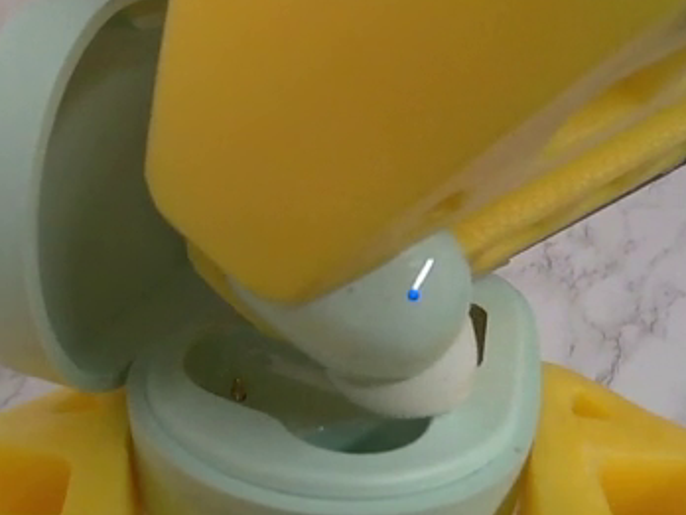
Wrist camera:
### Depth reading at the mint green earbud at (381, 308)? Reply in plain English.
The camera is 5.5 cm from the mint green earbud at (381, 308).

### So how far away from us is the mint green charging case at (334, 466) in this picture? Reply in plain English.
Close to 6.1 cm.

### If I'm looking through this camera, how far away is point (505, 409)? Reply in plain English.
Approximately 7.0 cm.

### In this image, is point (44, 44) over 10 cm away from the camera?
no

